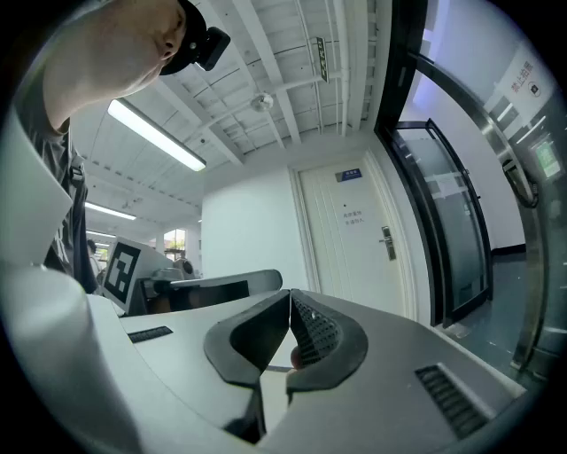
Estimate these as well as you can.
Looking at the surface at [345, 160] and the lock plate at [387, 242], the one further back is the surface at [345, 160].
